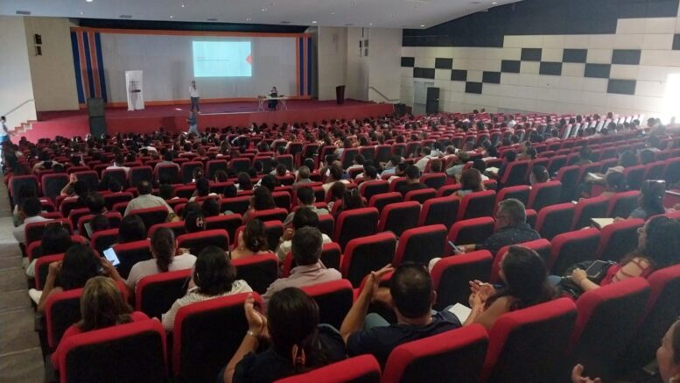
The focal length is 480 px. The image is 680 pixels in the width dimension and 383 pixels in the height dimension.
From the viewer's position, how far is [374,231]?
14.7 feet

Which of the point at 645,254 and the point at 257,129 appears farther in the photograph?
the point at 257,129

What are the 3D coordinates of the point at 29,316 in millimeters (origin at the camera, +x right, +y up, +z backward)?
(-2537, -1022, -3912)

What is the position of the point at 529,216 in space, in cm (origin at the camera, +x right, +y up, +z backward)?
(164, -21, -416)

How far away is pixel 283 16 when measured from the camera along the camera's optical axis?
16906 millimetres

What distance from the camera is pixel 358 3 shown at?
15391 mm

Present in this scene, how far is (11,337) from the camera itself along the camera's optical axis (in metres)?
3.60

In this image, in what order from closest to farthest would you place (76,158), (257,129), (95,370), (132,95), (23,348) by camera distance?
(95,370)
(23,348)
(76,158)
(257,129)
(132,95)

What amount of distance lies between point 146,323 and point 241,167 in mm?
6668

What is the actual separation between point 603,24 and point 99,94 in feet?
58.6

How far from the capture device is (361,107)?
760 inches

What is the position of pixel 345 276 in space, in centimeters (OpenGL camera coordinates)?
(4, -61, -343)

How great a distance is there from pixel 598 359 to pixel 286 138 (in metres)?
10.1

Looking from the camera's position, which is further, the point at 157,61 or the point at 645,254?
the point at 157,61

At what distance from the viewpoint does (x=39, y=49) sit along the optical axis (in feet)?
54.9

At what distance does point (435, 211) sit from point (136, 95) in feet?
53.2

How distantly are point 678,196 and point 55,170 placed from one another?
8786 millimetres

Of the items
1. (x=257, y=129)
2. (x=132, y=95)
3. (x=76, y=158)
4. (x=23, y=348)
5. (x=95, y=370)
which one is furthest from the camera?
(x=132, y=95)

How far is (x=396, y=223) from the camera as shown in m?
4.54

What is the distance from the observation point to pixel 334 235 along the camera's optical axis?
172 inches

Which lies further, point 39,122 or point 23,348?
point 39,122

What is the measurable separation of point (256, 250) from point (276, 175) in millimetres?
3682

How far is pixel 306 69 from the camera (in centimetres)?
2227
